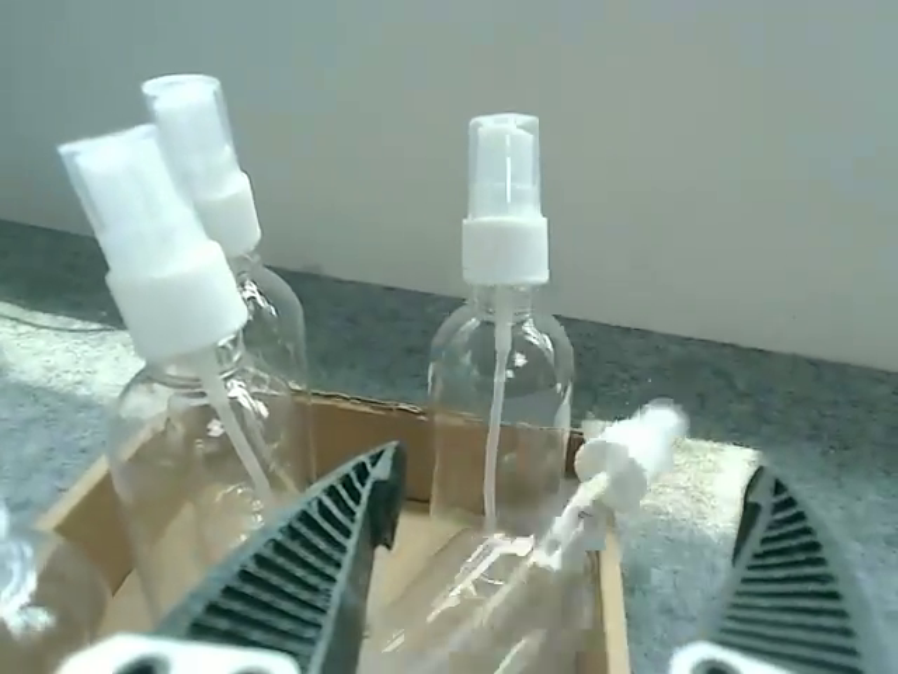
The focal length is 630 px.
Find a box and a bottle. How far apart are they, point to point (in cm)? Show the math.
Box: at (351, 424), depth ≈ 22.9 cm
Bottle: at (500, 378), depth ≈ 16.0 cm
Difference in the image plane ≈ 5.4 cm
Depth difference = 22.9 - 16.0 = 6.9 cm
Distance = √(difference in the image plane² + depth difference²) = √(5.4² + 6.9²) = 8.8 cm
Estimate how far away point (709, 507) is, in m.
0.251
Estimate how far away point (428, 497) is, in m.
0.239
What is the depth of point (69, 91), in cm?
38.5
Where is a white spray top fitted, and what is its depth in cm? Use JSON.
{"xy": [185, 104], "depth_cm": 14.6}
